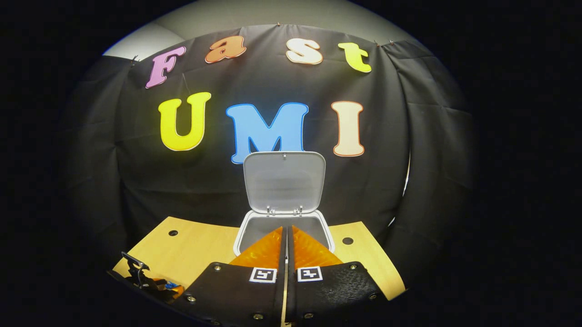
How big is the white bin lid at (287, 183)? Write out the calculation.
Real size ≈ 19.7 cm
Opposite edges: (245, 183), (323, 183)
Size in the image = 323 - 245 = 78 px
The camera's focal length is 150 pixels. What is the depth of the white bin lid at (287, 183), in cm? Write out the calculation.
Distance = focal length × real size / size in the image = 150 × 19.7 / 78 = 37.9 cm
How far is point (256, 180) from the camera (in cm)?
34.8
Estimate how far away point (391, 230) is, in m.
0.644
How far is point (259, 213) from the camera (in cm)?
37.9
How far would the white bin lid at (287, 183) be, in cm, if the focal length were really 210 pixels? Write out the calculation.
Distance = focal length × real size / size in the image = 210 × 19.7 / 78 = 53.0 cm
